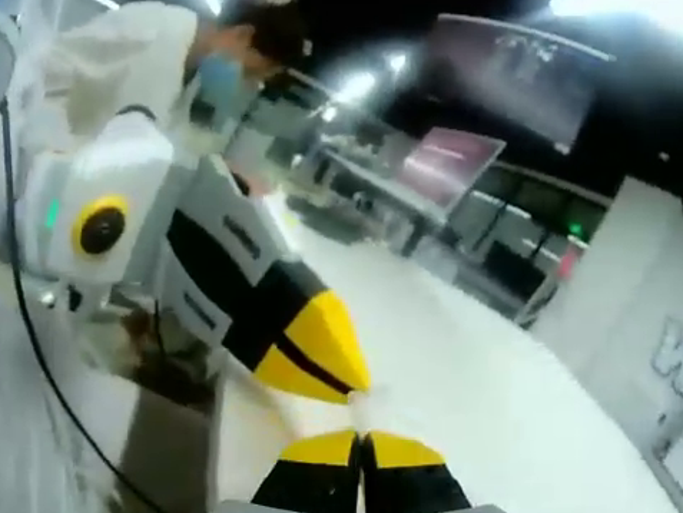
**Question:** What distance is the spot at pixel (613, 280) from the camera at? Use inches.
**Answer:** Roughly 70.7 in from the viewpoint.

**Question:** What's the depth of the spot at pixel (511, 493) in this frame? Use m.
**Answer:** Its depth is about 0.161 m.

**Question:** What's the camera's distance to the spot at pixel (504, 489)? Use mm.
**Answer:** 165 mm.

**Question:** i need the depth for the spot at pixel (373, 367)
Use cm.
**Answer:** About 24.3 cm.

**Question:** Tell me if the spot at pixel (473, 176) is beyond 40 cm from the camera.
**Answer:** yes

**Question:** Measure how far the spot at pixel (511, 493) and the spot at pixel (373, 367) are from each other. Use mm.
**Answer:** My estimate is 170 mm.

